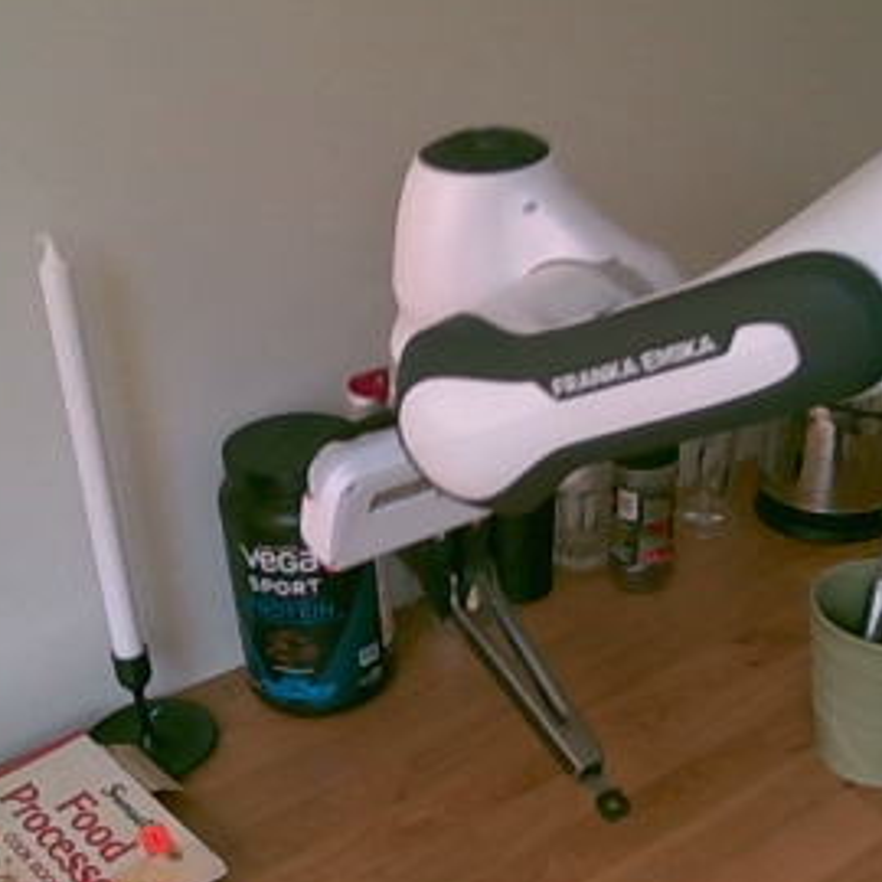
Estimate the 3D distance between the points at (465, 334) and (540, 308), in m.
0.045
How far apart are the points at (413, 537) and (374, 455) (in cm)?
7.1
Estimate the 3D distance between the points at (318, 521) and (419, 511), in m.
0.064
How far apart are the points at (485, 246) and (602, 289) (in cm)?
6.7
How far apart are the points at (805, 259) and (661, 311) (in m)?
0.064
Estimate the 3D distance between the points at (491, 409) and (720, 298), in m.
0.126
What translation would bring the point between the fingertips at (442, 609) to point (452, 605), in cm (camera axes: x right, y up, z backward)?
0.8, 0.3, 1.4
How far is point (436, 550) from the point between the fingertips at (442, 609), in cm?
7.8
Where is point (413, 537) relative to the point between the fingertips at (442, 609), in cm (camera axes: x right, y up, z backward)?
-1.2, 5.1, 9.9
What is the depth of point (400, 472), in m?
0.776
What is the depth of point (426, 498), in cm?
80.5
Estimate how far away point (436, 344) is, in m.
0.623
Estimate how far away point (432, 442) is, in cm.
62.4
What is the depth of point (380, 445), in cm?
77.4
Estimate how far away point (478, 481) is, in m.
0.623
